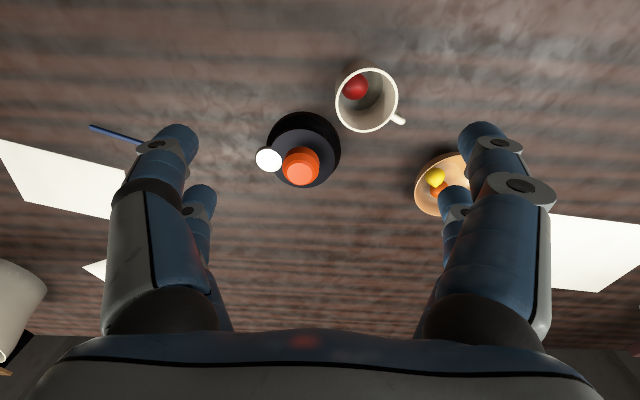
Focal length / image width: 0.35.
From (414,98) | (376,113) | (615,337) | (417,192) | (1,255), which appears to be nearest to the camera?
(376,113)

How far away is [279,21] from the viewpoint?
37.1 cm

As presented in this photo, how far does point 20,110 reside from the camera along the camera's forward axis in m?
0.467

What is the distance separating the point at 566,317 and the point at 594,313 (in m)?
0.084

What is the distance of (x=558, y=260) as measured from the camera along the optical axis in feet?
2.242

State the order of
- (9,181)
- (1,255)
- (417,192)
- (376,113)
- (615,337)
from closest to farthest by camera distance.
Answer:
(376,113)
(417,192)
(9,181)
(1,255)
(615,337)

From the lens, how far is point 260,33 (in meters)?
0.381

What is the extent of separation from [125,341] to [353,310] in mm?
949

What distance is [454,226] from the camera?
11.4 cm

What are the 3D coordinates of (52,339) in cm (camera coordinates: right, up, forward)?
(-279.2, -145.6, 251.4)

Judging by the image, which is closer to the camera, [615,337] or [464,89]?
[464,89]

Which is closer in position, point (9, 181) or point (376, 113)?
point (376, 113)

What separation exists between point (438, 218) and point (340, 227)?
24.7 centimetres

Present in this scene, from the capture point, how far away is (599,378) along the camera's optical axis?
246.6 centimetres

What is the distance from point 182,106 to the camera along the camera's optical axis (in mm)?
454

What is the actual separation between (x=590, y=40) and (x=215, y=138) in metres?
0.656

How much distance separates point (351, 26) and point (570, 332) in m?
1.346

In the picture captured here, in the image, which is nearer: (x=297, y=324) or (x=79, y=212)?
(x=79, y=212)

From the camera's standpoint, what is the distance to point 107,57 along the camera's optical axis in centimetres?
40.7

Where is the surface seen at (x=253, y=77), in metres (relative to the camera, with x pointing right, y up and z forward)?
(-0.116, 0.214, 0.420)

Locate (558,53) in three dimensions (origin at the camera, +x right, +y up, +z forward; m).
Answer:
(0.382, 0.235, 0.386)

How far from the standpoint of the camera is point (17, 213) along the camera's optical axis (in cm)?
63.6

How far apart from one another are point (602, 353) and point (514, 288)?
14.290ft
